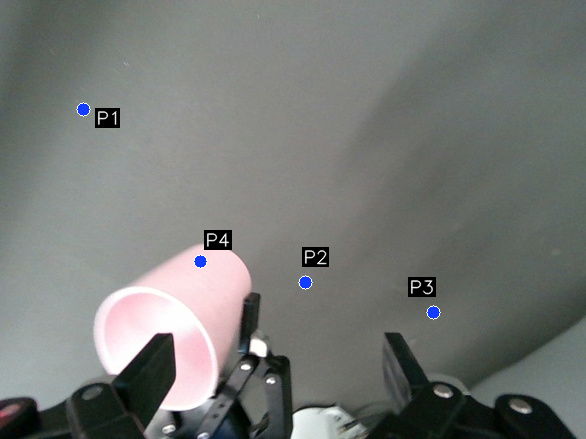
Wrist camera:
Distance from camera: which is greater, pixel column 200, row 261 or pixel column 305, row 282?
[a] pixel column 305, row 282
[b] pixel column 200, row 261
a
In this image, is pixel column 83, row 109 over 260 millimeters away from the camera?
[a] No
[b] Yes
b
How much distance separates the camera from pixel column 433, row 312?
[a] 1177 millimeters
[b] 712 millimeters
b
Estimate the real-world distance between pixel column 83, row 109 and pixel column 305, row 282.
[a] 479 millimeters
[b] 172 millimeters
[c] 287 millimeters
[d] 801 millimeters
a
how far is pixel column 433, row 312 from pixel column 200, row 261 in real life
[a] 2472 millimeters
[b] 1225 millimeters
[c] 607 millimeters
c
